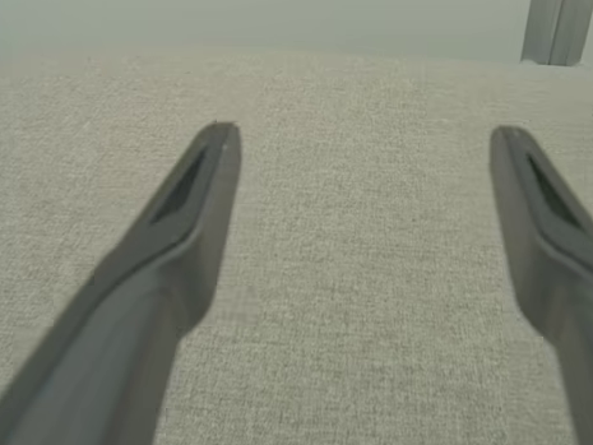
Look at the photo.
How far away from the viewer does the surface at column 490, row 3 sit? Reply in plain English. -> The estimated depth of the surface at column 490, row 3 from the camera is 717mm.
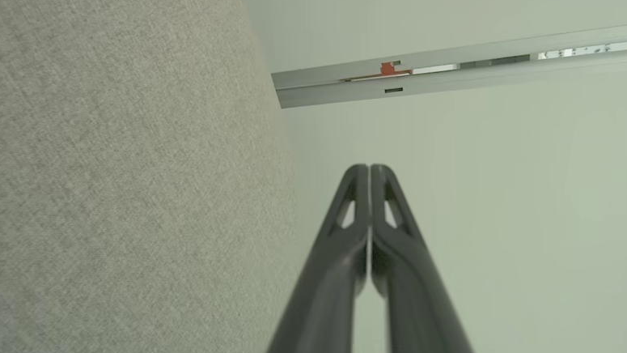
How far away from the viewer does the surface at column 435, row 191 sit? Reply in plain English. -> The estimated depth of the surface at column 435, row 191 from the camera is 845mm.
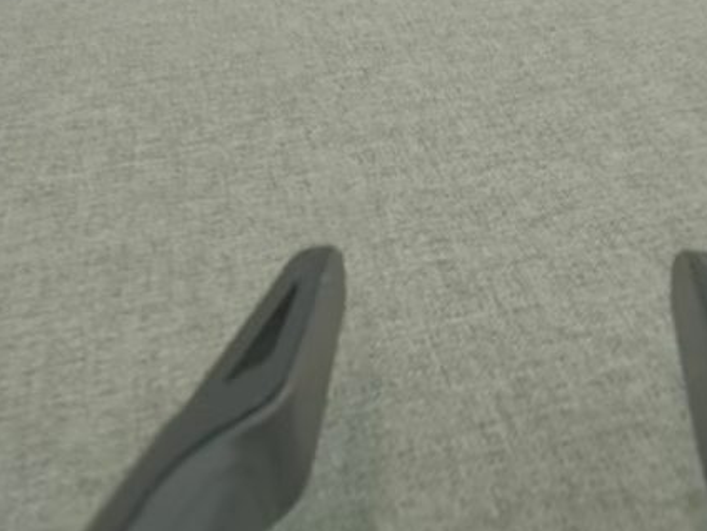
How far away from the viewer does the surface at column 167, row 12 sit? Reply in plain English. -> The estimated depth of the surface at column 167, row 12 from the camera is 223mm.
